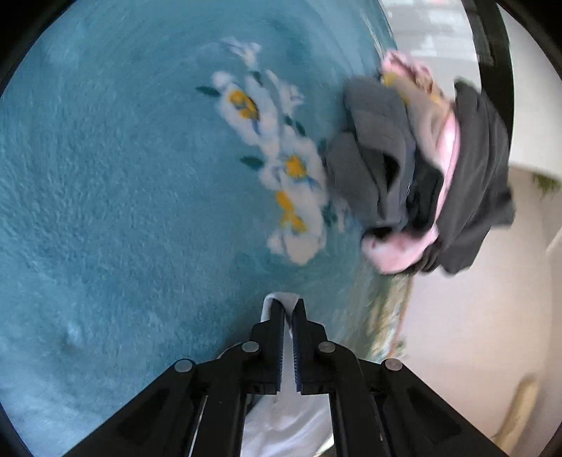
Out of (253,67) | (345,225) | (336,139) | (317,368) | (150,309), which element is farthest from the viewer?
(345,225)

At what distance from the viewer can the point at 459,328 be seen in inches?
59.10

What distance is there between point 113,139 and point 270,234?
0.124 meters

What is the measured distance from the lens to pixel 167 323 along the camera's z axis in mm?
101

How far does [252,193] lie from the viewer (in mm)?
144

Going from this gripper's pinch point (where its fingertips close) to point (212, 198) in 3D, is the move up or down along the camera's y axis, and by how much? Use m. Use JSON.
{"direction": "up", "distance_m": 0.063}

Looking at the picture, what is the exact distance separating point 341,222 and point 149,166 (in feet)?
0.723

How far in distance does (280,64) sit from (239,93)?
67 millimetres

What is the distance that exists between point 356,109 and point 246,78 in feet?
0.436

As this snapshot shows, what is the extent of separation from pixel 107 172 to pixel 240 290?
0.361 feet

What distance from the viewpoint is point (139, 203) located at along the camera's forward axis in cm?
8.5

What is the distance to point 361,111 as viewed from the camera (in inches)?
7.56

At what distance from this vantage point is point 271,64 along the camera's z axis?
5.31 inches

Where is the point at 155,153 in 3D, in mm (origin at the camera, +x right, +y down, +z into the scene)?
(-65, -46, 87)

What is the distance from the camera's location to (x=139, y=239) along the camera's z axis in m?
0.087

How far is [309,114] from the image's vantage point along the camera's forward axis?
0.184 m

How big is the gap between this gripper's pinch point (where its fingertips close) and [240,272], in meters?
0.036

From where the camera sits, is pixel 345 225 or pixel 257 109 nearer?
pixel 257 109

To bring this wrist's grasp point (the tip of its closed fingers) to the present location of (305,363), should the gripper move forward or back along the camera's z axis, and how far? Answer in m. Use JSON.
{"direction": "back", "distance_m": 0.059}

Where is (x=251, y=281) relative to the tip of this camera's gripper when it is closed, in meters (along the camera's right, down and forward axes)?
(-0.023, -0.009, 0.021)

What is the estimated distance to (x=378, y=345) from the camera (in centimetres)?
62.1

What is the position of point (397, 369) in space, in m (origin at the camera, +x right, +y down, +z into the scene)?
(0.040, 0.044, 0.060)

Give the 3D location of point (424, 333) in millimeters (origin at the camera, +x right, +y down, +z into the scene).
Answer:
(1401, 875, 1700)

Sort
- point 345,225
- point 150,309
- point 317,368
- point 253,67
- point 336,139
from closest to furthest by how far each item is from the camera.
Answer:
point 317,368 → point 150,309 → point 253,67 → point 336,139 → point 345,225

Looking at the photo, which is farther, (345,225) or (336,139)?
(345,225)

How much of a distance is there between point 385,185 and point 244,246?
0.155 meters
